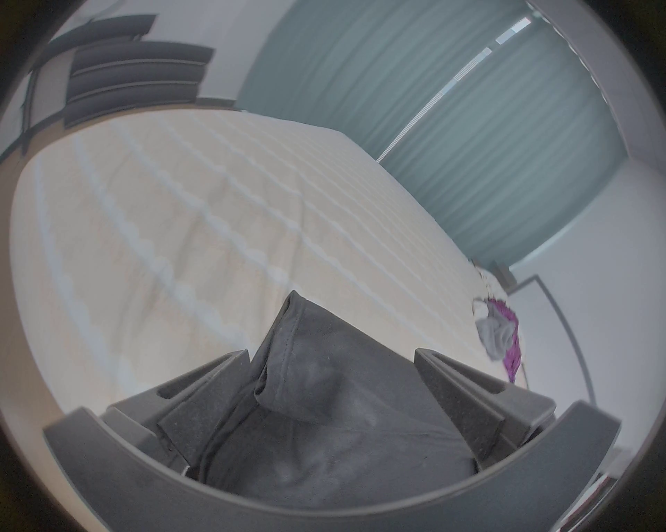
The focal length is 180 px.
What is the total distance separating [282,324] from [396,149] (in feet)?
5.178

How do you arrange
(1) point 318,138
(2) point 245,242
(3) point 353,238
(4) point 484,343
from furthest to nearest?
(1) point 318,138 > (4) point 484,343 > (3) point 353,238 > (2) point 245,242

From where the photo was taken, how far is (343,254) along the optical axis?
0.274 meters

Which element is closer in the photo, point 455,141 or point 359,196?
point 359,196

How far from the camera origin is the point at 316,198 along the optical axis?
31.9cm

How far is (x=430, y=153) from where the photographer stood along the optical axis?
1.177m

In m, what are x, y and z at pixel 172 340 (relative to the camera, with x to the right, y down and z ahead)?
(-0.116, 0.054, 0.098)

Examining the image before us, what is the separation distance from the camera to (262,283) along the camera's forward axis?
17.0cm

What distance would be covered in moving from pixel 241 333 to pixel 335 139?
0.986 meters

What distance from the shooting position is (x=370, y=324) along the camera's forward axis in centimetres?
22.4

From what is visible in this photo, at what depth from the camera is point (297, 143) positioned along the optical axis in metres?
0.447

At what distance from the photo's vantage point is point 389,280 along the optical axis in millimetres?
312

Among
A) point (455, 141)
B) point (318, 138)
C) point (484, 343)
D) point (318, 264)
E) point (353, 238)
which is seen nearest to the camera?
point (318, 264)

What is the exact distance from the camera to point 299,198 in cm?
28.4

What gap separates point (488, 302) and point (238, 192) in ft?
2.938

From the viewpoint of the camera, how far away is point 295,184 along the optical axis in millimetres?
305

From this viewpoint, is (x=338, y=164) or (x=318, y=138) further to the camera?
(x=318, y=138)

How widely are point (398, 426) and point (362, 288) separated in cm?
18.2

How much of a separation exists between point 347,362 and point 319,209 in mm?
243

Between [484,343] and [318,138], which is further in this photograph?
[318,138]

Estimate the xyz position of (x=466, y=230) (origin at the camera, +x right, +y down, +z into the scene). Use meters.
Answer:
(1.241, -0.332, 1.414)

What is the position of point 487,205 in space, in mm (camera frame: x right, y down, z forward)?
(1351, -527, 1216)

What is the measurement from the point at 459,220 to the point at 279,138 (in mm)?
1623
